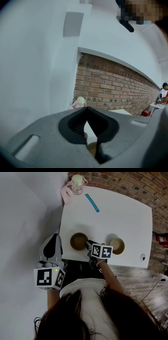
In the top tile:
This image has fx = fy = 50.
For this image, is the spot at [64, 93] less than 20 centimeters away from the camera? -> No.
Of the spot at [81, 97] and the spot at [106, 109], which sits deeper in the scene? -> The spot at [106, 109].
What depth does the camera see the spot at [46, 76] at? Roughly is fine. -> ~28 centimeters.
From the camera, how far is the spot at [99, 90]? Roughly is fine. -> ~59 centimeters.
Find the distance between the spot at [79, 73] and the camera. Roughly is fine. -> ~55 centimeters.
